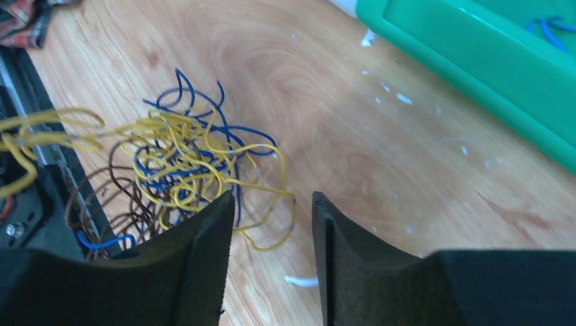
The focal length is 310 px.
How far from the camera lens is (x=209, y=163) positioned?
0.621 ft

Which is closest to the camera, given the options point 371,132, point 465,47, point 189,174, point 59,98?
point 465,47

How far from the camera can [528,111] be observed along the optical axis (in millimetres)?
105

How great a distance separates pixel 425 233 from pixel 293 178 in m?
0.07

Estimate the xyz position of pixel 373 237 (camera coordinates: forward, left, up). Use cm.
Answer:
(8.7, -2.4, -2.1)

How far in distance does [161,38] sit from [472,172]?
240 millimetres

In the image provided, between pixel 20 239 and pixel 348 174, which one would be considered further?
pixel 20 239

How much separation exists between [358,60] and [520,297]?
15.8cm

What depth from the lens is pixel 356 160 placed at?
0.538ft

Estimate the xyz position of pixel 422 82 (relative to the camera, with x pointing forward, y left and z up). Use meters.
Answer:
(0.155, -0.069, 0.041)

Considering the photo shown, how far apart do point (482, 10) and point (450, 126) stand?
0.06 meters

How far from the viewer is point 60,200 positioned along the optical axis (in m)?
0.28

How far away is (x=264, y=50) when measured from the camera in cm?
19.9

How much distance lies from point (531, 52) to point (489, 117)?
0.05 m

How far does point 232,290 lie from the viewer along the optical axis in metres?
0.18

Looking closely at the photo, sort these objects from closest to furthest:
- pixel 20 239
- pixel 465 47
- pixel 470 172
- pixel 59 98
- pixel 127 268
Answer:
pixel 127 268 < pixel 465 47 < pixel 470 172 < pixel 20 239 < pixel 59 98

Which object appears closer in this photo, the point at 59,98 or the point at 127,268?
the point at 127,268

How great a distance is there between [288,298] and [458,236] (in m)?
0.09

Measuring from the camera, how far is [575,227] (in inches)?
4.81

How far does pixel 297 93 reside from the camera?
0.18 meters

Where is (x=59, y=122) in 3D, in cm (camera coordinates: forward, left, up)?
(29.2, 22.3, 3.9)

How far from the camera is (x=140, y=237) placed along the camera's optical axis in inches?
8.55

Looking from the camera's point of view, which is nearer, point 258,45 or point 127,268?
point 127,268
